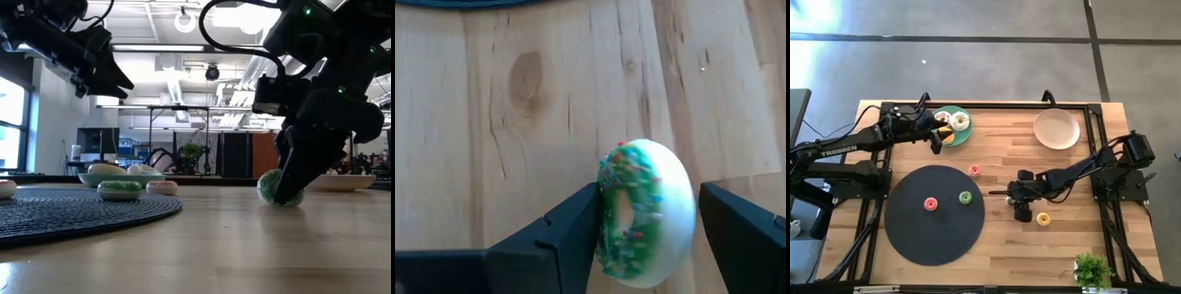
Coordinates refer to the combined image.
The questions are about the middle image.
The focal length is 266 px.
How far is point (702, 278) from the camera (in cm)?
10.6
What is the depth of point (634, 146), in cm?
9.6
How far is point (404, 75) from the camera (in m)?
0.13
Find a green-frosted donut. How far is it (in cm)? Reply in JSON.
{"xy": [645, 211], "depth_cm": 8.9}
